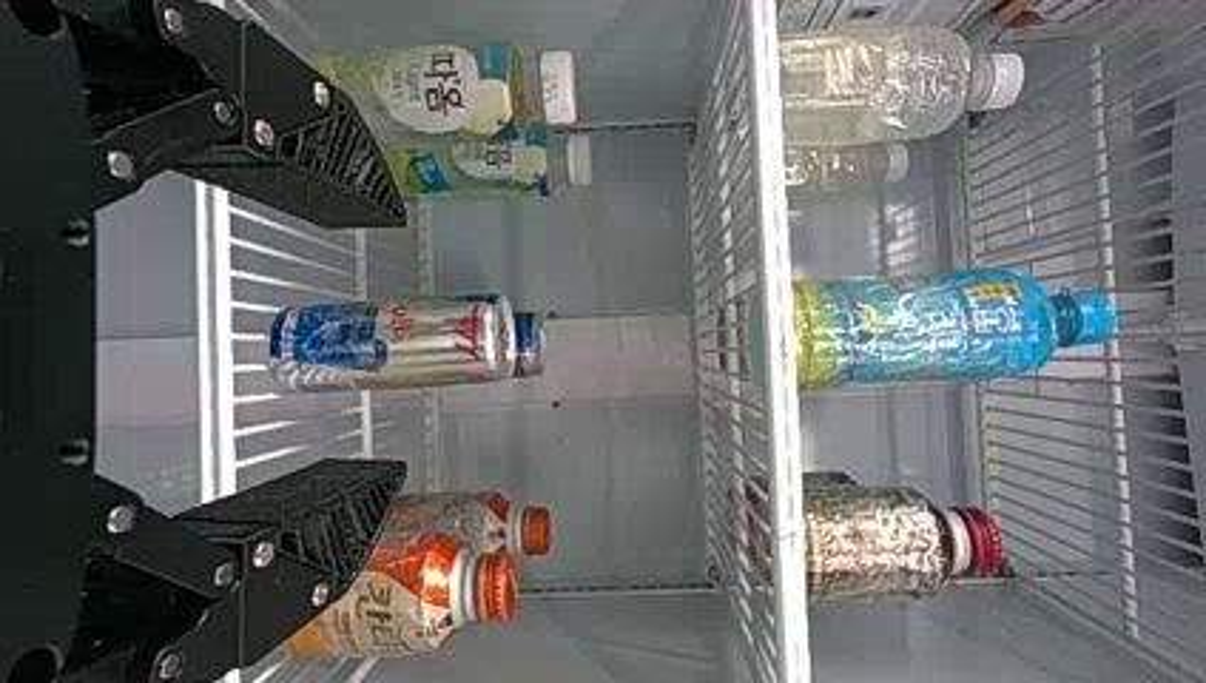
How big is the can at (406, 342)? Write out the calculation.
True size ≈ 13.6 cm
Endpoints: (270, 349), (511, 337)
Size in pixels = √((511 - 270)² + (349 - 337)²) = 241 px
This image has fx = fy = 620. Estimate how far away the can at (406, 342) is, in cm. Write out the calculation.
Distance = focal length · true size / size in pixels = 620 · 13.6 / 241 = 35.0 cm
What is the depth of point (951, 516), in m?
0.359
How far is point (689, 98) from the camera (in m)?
0.562
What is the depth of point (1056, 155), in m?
0.537
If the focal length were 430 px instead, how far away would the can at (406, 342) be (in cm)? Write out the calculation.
Distance = focal length · true size / size in pixels = 430 · 13.6 / 241 = 24.3 cm
